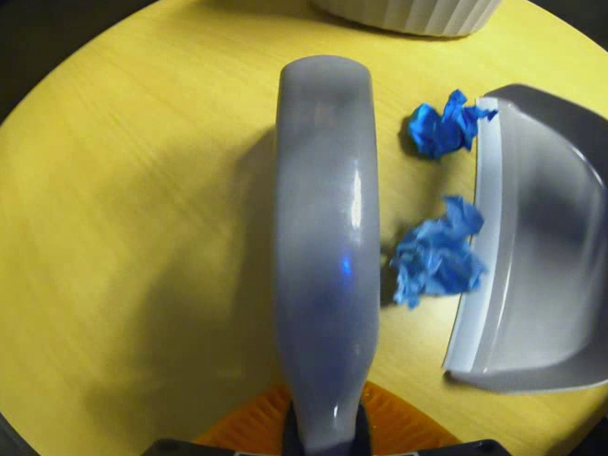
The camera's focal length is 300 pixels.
Prompt: Estimate how far from the lens the darker wad is. Reply in plain English.
Response: Estimated at 14.2 cm.

Prompt: Does the paler wad or the surface at <310, 148> sit farther from the camera? Reply in plain English.
Response: The more distant is the paler wad.

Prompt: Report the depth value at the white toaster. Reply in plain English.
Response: I can't tell, because I don't see any white toaster.

Prompt: Is the separation between the yellow wood-grain bench seen at <108, 232> and the camera under 10 cm?
Response: No

